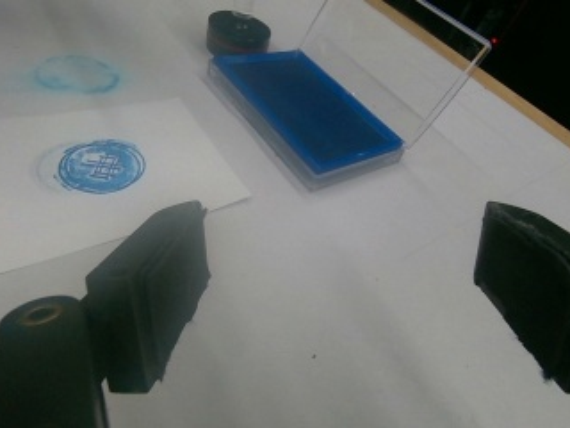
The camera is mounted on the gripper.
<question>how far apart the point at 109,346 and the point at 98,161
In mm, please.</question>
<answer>173</answer>
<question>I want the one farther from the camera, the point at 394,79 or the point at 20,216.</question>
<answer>point at 394,79</answer>
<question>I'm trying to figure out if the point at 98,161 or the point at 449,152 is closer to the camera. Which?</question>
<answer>point at 98,161</answer>
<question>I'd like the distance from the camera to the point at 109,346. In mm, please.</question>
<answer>68</answer>
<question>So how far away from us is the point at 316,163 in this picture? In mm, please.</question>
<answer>238</answer>
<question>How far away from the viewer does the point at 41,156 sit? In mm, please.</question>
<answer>211</answer>
